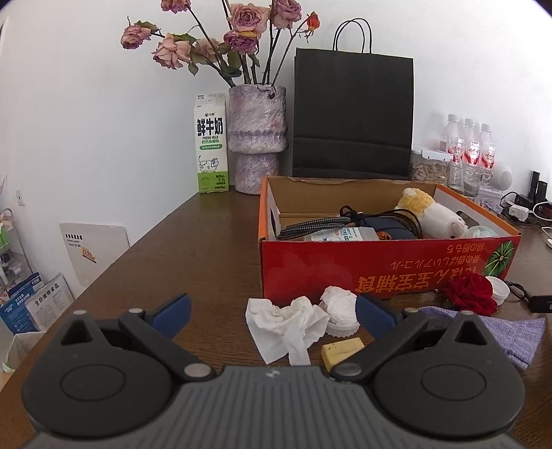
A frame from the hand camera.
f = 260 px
**Question:** Is the milk carton at [211, 145] or the black paper bag at [352, 114] the nearer one? Answer in a sentence.
**Answer:** The black paper bag is closer.

**Question:** Is the crumpled tissue at [286, 325] or the surface at [420, 62] the nearer one? Answer in a sentence.
**Answer:** The crumpled tissue at [286, 325] is closer.

**Question:** Is the surface at [380, 362] or the box at [380, 269] the nearer one? Answer in a sentence.
**Answer:** The surface at [380, 362] is closer.

**Question:** Is the yellow block at [342, 349] or the surface at [248, 163] the nearer one? Answer in a sentence.
**Answer:** The yellow block at [342, 349] is closer.

**Question:** Is the small tissue-filled cap at [340, 311] or the surface at [98, 128] the nearer one? Answer in a sentence.
**Answer:** The small tissue-filled cap at [340, 311] is closer.

**Question:** Is the surface at [285, 127] or the surface at [276, 311] the nearer one? Answer in a sentence.
**Answer:** The surface at [276, 311] is closer.

**Question:** So how far away from us is the surface at [121, 86] in this picture? Answer in a sentence.
**Answer:** It's about 23.4 inches away.

**Question:** Kindly provide the distance between the surface at [380, 362] and the crumpled tissue at [286, 325]. Tell me briefly.
**Answer:** Around 5.2 inches, point to point.

